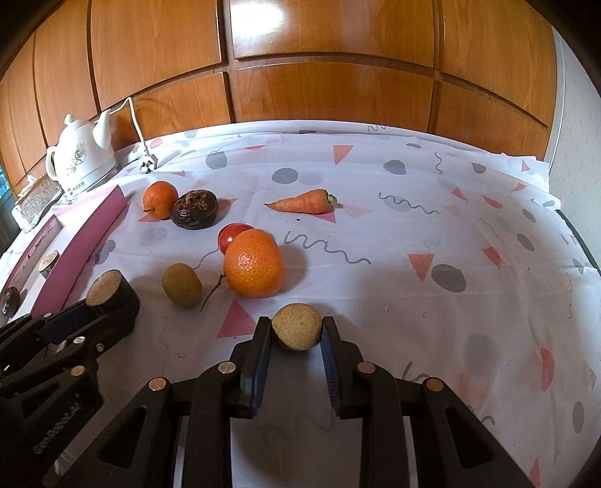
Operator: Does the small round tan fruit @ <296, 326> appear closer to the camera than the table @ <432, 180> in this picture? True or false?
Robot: True.
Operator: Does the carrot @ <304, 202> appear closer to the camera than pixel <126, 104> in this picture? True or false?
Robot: True.
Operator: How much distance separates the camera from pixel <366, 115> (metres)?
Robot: 0.344 metres.
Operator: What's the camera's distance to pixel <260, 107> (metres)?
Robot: 0.357 metres.
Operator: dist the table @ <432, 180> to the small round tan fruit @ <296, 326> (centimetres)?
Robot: 25.7 centimetres.
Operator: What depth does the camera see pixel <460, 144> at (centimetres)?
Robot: 32.3 centimetres.
